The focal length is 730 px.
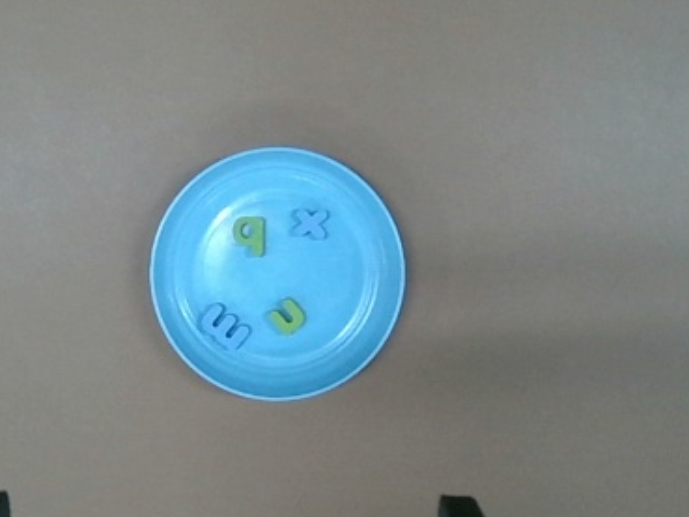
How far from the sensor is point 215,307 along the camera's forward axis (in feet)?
1.90

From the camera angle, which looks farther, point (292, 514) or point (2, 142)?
point (292, 514)

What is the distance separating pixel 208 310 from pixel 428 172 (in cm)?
21.1

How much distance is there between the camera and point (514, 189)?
0.61 metres

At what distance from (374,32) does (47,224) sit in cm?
30.7

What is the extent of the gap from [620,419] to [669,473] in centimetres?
6.4

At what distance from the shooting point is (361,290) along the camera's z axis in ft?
1.94

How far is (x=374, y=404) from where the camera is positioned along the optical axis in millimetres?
607

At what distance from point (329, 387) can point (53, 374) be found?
22.8 cm

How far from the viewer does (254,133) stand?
582 mm

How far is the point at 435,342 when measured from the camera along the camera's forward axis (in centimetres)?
60.9

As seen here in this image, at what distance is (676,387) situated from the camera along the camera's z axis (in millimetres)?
635

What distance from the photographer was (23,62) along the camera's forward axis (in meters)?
0.56

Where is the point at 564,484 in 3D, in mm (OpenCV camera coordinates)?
(185, 191, 630)

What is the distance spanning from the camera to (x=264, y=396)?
57.3 centimetres

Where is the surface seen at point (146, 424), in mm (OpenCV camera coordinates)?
(-165, 138, 588)

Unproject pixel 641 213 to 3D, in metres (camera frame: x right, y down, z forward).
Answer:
(0.242, -0.037, 0.621)

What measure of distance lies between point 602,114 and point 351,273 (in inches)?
9.50

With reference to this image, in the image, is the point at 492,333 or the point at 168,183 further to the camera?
the point at 492,333

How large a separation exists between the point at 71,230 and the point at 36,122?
9.2 centimetres

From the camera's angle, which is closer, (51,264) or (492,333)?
(51,264)
